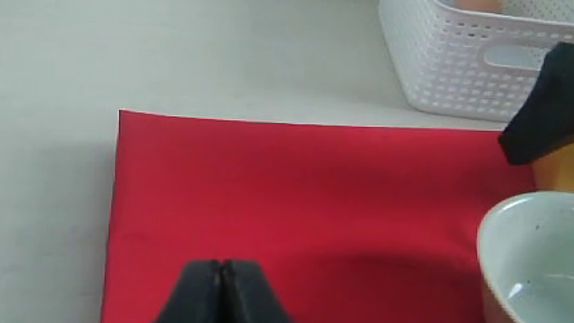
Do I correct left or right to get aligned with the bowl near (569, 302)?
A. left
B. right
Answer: B. right
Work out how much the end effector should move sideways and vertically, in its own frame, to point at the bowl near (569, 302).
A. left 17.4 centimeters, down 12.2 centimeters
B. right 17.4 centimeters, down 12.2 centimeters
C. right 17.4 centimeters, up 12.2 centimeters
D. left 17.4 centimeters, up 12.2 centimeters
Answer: B. right 17.4 centimeters, down 12.2 centimeters
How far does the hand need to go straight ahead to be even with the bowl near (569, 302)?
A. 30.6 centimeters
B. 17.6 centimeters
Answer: B. 17.6 centimeters
